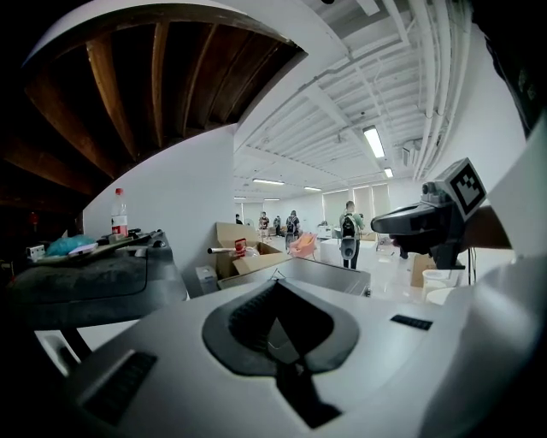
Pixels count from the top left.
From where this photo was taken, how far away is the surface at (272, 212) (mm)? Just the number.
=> 5830
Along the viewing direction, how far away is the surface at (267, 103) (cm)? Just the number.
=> 111.0
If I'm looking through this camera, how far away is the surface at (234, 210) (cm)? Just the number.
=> 170.0
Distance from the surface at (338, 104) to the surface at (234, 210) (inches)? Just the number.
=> 81.5
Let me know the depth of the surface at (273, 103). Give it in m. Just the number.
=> 1.115
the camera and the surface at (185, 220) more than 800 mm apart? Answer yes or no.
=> yes
